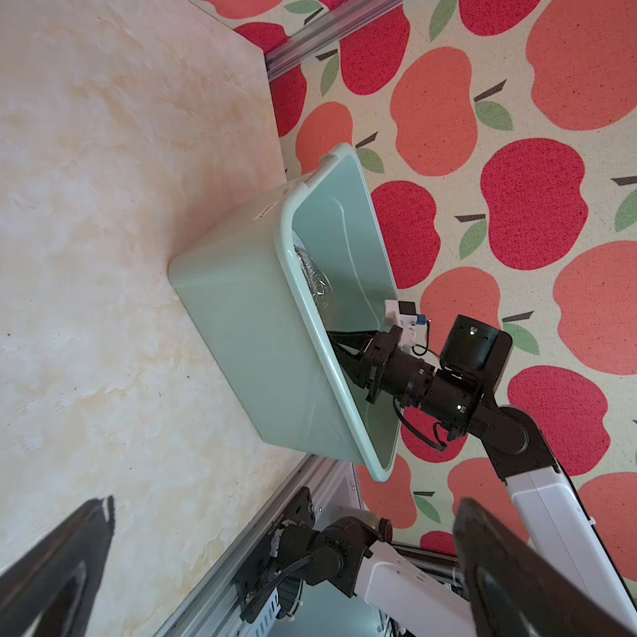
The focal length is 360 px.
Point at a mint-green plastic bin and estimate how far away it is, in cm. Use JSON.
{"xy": [237, 280], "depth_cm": 36.2}
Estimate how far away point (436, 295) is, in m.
0.66
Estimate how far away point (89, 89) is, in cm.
37.9
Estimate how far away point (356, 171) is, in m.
0.48
